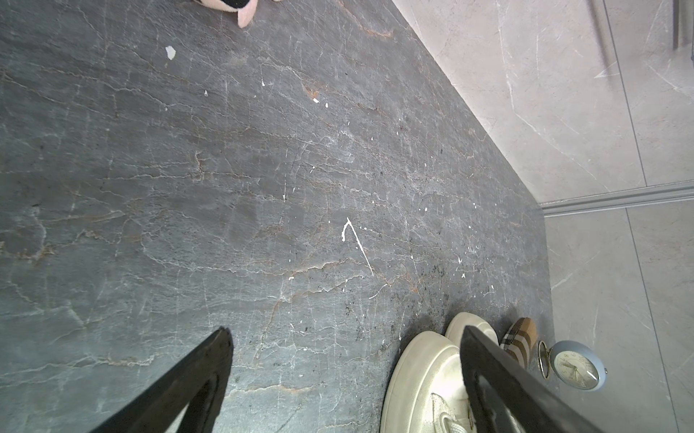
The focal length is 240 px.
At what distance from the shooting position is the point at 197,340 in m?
0.166

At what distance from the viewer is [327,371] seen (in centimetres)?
22.2

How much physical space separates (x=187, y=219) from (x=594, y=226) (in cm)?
103.6

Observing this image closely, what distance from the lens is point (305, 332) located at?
0.215 metres

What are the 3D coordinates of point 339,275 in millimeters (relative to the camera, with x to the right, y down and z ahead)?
(-7, 66, 248)

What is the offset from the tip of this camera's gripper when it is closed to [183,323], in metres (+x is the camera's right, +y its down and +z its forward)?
(-0.109, 0.023, 0.068)

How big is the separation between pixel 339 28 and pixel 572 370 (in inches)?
30.32

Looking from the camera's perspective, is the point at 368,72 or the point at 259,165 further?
the point at 368,72

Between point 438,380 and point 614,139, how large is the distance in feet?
2.283

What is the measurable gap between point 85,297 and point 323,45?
0.300 m

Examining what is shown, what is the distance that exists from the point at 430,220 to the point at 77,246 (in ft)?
1.192

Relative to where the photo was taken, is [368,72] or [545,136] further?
[545,136]

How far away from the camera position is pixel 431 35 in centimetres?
46.6

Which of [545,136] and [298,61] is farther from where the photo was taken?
[545,136]

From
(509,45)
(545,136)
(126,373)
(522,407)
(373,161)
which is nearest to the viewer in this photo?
(522,407)

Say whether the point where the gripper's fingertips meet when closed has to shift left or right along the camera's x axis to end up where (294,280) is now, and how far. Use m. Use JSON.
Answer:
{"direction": "left", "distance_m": 0.047}

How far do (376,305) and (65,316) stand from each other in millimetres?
238

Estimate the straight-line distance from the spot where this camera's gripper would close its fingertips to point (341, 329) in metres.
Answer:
0.157

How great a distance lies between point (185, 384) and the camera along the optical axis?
7.0cm

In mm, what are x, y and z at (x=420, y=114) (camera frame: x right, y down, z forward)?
(122, -142, 402)

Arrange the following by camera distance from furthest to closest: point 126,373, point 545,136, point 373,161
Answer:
point 545,136
point 373,161
point 126,373

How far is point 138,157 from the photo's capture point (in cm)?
16.3

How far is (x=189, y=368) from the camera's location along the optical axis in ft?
0.236

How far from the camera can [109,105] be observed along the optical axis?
0.517 ft

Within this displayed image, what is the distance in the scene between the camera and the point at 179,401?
0.222 ft

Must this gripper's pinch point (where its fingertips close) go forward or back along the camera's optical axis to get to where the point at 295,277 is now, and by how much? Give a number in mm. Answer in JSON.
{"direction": "forward", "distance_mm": 122}

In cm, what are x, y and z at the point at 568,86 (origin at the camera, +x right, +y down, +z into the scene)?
(44.8, -22.7, 48.9)
